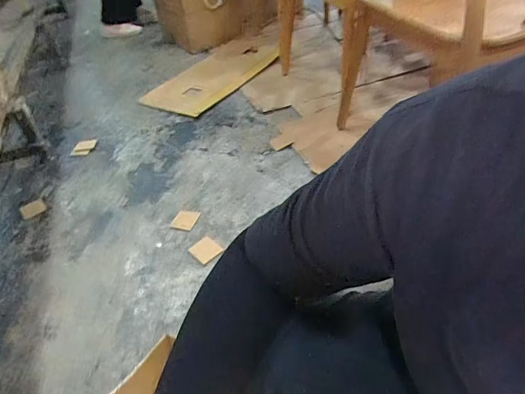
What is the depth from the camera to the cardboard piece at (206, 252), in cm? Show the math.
Opposite edges: (194, 258), (216, 241)
True size across the view ≈ 7.0 cm
Size in the image = √((216 - 194)² + (258 - 241)²) = 28 px
Focal length ≈ 380 px
Distance from the camera = focal length · true size / size in the image = 380 · 7.0 / 28 = 95.0 cm
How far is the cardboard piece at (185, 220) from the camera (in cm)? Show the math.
Opposite edges: (170, 226), (200, 213)
True size across the view ≈ 9.2 cm
Size in the image = √((200 - 170)² + (226 - 213)²) = 33 px
Distance from the camera = focal length · true size / size in the image = 380 · 9.2 / 33 = 105.9 cm
